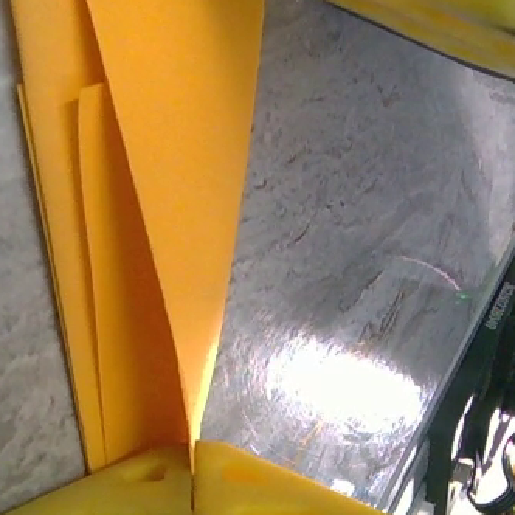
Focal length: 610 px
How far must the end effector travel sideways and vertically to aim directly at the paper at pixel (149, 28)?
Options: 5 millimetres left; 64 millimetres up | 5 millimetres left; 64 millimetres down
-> 5 millimetres left; 64 millimetres up
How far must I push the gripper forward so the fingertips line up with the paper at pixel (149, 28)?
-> 8 millimetres
